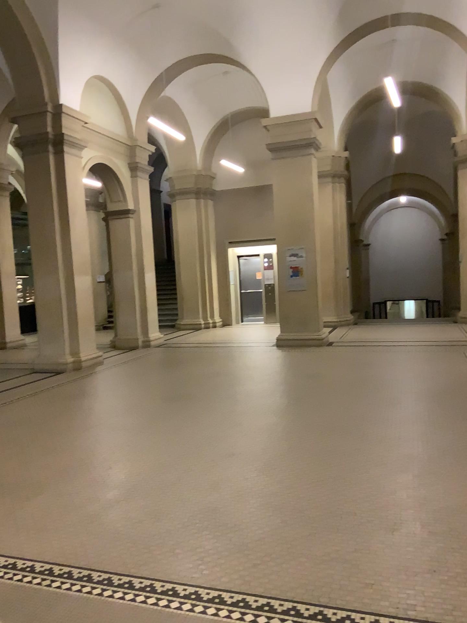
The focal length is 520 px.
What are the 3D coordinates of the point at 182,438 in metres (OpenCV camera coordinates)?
(-0.48, 1.27, 4.90)

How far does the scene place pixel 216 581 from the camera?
103 inches

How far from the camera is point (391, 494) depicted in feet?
11.5

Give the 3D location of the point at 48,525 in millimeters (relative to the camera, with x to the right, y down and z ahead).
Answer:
(-1188, 1428, 3336)

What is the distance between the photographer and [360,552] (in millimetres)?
2826

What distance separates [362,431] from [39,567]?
3.03 metres

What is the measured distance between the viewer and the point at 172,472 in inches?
162

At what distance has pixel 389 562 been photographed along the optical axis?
8.93 ft

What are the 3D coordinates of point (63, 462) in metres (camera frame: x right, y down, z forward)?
(-1.45, 1.35, 4.43)

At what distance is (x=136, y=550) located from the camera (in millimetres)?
2973

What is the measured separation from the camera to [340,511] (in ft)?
10.9

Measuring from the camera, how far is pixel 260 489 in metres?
3.72

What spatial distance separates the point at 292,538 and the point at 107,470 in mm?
1823

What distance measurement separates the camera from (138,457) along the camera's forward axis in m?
4.45
